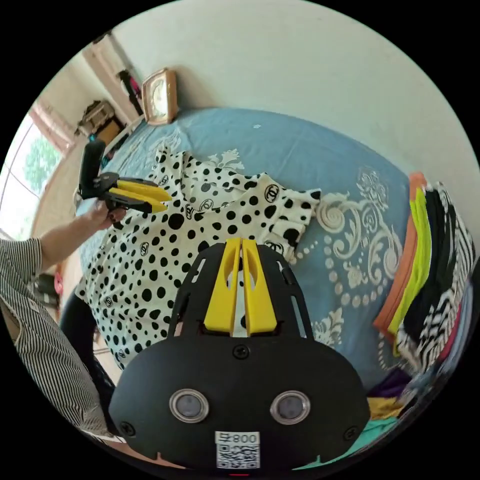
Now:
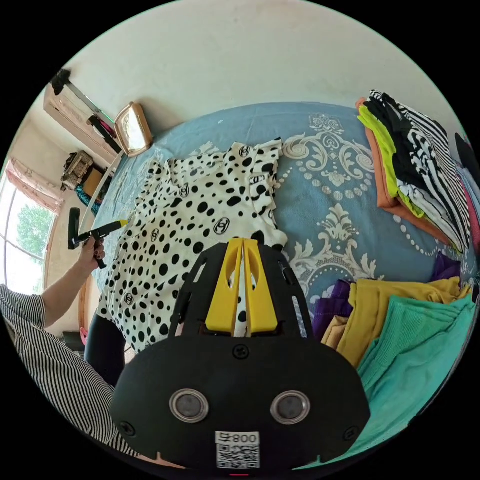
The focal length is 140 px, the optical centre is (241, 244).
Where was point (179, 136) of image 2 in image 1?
[206, 123]
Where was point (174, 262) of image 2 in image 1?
[159, 295]
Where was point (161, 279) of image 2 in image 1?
[143, 304]
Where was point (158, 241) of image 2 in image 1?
[146, 259]
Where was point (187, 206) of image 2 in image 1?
[188, 236]
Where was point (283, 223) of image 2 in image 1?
hidden
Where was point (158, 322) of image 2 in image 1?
[134, 339]
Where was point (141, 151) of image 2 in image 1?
[162, 123]
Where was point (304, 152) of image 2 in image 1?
[338, 224]
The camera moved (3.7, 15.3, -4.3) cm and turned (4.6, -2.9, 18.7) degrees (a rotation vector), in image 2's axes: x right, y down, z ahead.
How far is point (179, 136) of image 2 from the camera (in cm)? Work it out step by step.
In image 1: (206, 123)
Lens distortion: too large to triangulate
Estimated depth ~ 58.5 cm
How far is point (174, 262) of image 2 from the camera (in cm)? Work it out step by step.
In image 1: (159, 295)
Lens distortion: too large to triangulate
Estimated depth ~ 32.9 cm
